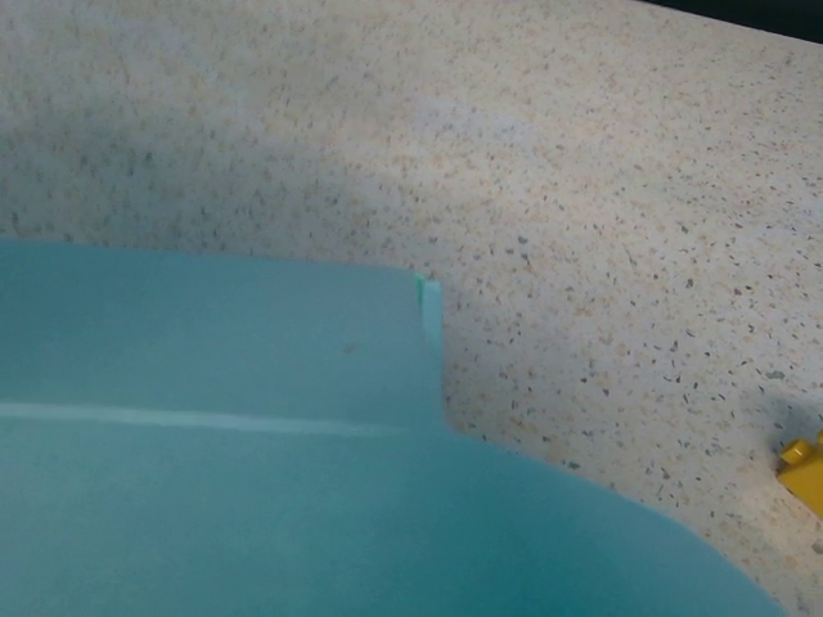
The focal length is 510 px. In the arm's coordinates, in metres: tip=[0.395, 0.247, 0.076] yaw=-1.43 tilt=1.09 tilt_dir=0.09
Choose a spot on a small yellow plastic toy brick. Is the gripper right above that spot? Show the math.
Small yellow plastic toy brick: pixel (801, 476)
Going straight down, the gripper lands at: (400, 561)
Error right in the image ≈ 0.127 m
Error up in the image ≈ 0.024 m
Image right, in the arm's axes = (cos(yaw), sin(yaw)) = (cos(-1.43), sin(-1.43)) = (0.140, -0.990)
Image up, in the arm's axes = (-sin(yaw), cos(yaw)) = (0.990, 0.140)
Move = error right × image right + error up × image up = 0.127 × (0.140, -0.990) + 0.024 × (0.990, 0.140) = (0.042, -0.122) m
Goal = tip + move = (0.395, 0.247) + (0.042, -0.122) = (0.437, 0.125) m
Distance to move = √(0.042² + (-0.122)²) = 0.129 m
Lined up (within 0.02 m)? 0.129 ≥ 0.02, so no
